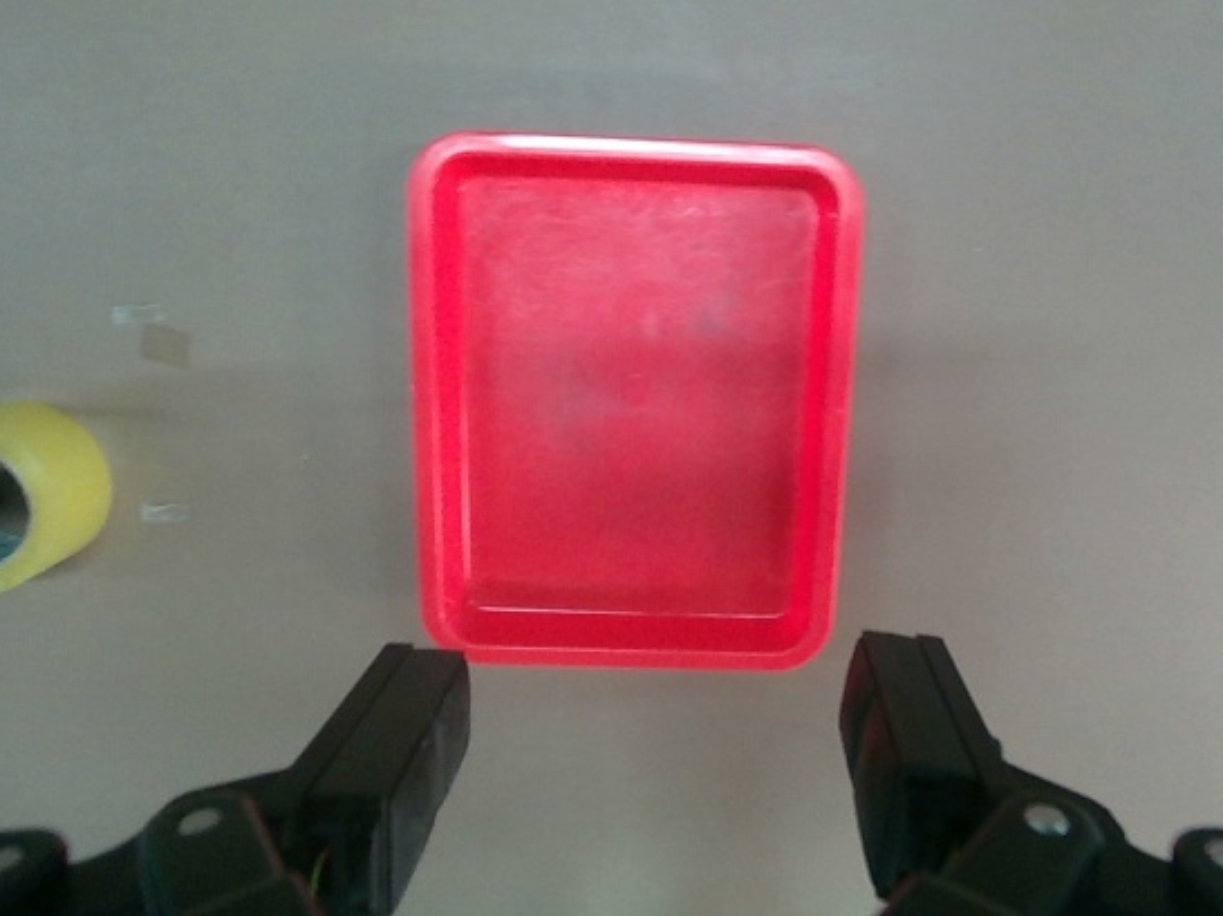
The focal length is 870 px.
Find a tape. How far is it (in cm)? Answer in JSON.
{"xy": [41, 489], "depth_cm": 51.8}
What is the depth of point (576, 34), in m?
0.513
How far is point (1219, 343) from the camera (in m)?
0.560
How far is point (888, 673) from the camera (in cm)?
13.9
